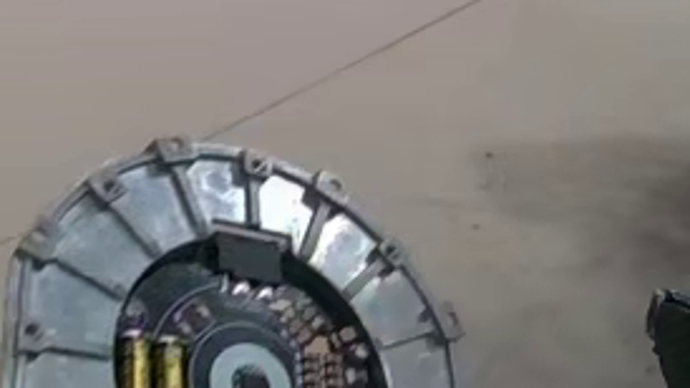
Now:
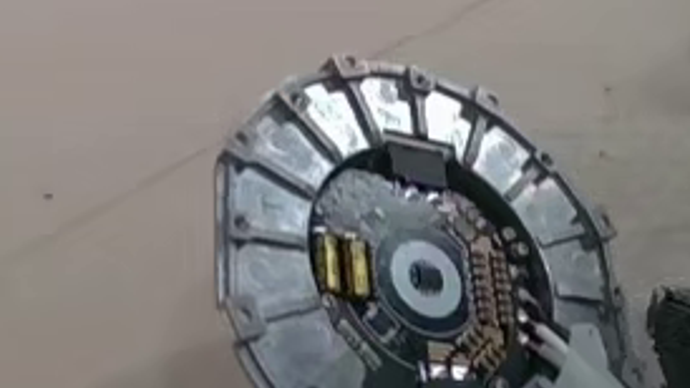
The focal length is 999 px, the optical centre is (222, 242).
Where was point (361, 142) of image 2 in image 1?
[185, 233]
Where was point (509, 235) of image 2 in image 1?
[349, 335]
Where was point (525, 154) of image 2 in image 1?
[369, 246]
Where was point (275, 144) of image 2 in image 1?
[83, 238]
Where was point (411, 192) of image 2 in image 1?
[241, 289]
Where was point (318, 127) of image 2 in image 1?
[135, 217]
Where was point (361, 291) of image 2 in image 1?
out of view
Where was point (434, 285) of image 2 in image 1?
out of view
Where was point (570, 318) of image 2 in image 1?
out of view
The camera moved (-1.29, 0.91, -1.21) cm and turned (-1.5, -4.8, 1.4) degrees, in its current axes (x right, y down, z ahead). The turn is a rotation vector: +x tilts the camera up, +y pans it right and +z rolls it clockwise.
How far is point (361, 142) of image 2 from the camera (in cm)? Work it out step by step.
In image 1: (185, 233)
Lens distortion: small
Corrected for the turn = (185, 233) rotated by (1.5, 4.8, -1.4) degrees = (268, 207)
Shift in x = 268 − 361 = -93 px
Pixels from centre = 268 − 222 = 46 px
Depth = (focal length × move right − pixels from centre × move ahead) / shift = (999 × (-1.29) − 46 × (-1.21)) / (-93) = (-1288.71 − (-55.66)) / (-93) = -1233.05 / (-93) = 13.3 cm
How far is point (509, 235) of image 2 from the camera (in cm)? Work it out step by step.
In image 1: (349, 335)
Lens distortion: small
Corrected for the turn = (349, 335) rotated by (1.5, 4.8, -1.4) degrees = (437, 306)
Shift in x = 437 − 509 = -72 px
Pixels from centre = 437 − 222 = 215 px
Depth = (focal length × move right − pixels from centre × move ahead) / shift = (999 × (-1.29) − 215 × (-1.21)) / (-72) = (-1288.71 − (-260.15)) / (-72) = -1028.56 / (-72) = 14.3 cm
